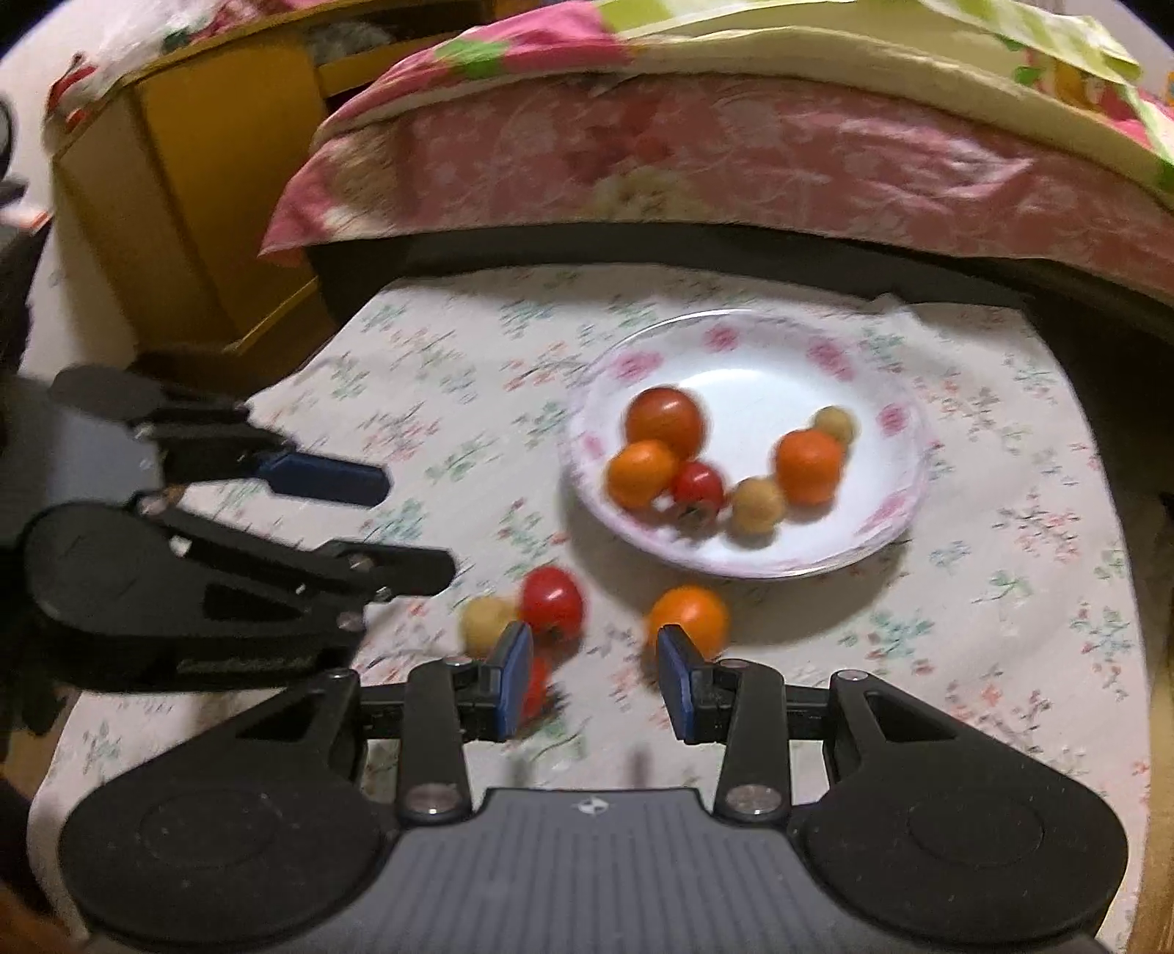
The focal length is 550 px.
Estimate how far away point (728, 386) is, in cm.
30.4
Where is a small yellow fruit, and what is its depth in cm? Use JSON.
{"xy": [486, 614], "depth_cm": 22.0}
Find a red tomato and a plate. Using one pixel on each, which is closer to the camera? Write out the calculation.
Red tomato: at (552, 601), depth ≈ 21.6 cm
Plate: at (760, 376), depth ≈ 30.3 cm
Comparison: 21.6 < 30.3
Closer to the camera: red tomato
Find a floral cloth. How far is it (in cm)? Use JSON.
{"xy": [1000, 610], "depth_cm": 19.5}
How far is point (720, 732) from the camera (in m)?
0.096
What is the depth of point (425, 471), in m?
0.306
